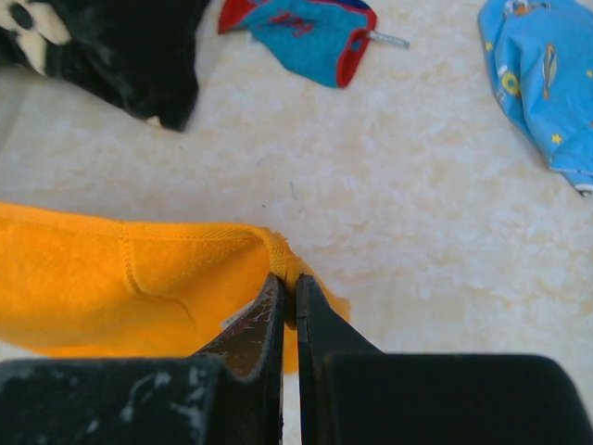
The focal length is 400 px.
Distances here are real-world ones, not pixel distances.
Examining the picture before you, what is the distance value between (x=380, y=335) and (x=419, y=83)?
1.049ft

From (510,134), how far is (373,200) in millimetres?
191

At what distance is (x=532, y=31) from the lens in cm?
47.7

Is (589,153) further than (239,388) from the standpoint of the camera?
Yes

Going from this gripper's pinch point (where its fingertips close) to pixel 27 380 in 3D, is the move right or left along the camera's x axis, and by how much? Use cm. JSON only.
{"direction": "left", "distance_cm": 2.2}

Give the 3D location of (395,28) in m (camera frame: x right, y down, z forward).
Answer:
(0.136, -0.267, 0.546)

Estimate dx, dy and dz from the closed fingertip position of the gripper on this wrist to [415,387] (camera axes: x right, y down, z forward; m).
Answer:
(0.010, -0.008, -0.117)

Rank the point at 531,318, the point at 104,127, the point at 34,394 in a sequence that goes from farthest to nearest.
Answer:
the point at 104,127
the point at 531,318
the point at 34,394

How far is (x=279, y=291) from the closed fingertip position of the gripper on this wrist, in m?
0.029

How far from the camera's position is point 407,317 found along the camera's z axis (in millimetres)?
416

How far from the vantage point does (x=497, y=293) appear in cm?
41.8

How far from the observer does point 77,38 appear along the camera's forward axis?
454 millimetres

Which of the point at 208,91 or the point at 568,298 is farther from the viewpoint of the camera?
the point at 208,91

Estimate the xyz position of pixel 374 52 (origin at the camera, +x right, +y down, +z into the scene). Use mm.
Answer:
(105, -228, 534)

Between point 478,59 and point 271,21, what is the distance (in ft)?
0.910

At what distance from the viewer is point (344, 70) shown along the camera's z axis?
1.685ft

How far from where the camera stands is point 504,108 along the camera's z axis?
48.6 centimetres

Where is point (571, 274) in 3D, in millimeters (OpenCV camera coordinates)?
(295, 56, 419)

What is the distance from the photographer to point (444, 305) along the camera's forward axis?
417 millimetres

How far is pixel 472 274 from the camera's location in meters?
0.426

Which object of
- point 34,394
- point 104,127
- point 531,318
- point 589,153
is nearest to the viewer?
point 34,394

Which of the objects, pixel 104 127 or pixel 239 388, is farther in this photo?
pixel 104 127

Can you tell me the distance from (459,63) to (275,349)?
21.39 inches

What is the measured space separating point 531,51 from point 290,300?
498 mm

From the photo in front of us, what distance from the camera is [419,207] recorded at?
1.494 feet

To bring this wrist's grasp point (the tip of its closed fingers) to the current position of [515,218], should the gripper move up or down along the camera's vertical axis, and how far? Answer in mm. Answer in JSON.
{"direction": "up", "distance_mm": 26}

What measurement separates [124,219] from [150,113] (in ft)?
0.434
